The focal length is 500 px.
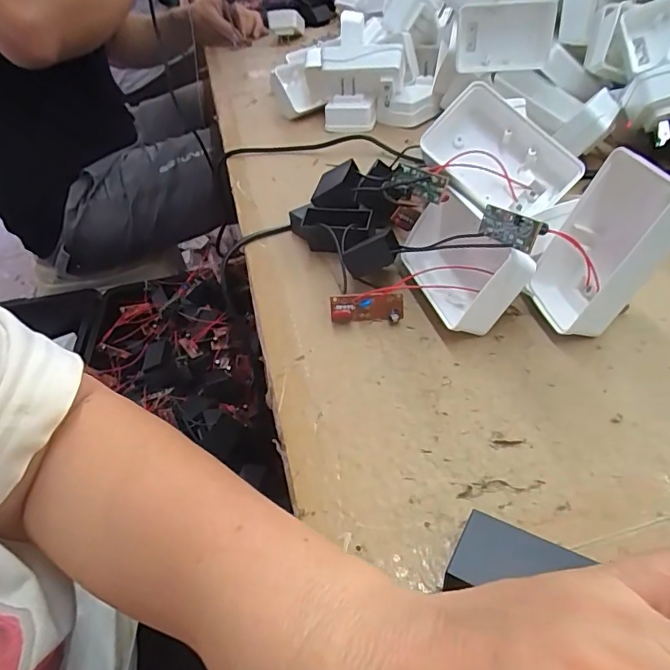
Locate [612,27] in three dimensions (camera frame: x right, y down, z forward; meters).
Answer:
(0.249, -0.275, 0.449)

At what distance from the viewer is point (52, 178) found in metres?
0.927

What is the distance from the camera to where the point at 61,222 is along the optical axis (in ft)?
3.076

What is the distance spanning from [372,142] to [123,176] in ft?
1.904

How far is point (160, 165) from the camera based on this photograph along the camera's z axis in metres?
0.947

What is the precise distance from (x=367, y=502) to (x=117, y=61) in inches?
49.35

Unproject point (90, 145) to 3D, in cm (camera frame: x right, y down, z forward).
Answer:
(-44.2, -34.2, 94.1)

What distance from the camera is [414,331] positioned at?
0.978ft

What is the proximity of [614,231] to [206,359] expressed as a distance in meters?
0.545

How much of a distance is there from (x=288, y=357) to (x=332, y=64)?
40.6 cm

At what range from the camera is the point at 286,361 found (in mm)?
288

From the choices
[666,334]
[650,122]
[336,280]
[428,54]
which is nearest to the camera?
[666,334]

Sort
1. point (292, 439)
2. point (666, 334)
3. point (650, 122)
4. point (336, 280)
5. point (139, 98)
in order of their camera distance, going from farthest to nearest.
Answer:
point (139, 98), point (650, 122), point (336, 280), point (666, 334), point (292, 439)

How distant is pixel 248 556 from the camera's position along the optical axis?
0.153 meters

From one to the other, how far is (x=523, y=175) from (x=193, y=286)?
0.616 metres

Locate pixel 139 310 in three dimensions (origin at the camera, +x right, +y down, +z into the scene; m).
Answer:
(-0.307, -0.037, 0.802)

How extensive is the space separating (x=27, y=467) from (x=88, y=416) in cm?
3.0

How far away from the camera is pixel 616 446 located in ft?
0.724

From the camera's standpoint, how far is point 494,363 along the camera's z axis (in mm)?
270

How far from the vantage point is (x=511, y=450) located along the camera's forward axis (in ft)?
0.742

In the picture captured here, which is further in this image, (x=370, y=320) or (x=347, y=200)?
(x=347, y=200)

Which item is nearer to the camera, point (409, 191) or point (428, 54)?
point (409, 191)

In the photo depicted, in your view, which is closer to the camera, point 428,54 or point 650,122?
point 650,122
